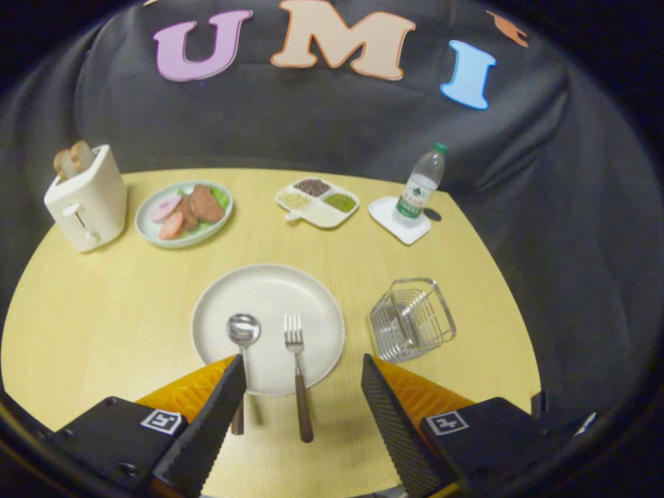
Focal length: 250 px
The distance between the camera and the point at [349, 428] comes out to twenty-two centimetres.
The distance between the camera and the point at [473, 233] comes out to sixty-three centimetres.
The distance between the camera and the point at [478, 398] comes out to twenty-seven centimetres.
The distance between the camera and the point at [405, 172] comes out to seventy-six centimetres.
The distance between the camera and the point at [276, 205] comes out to fifty-one centimetres.
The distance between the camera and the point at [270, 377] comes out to twenty-five centimetres.
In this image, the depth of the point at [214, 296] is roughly thirty-one centimetres.
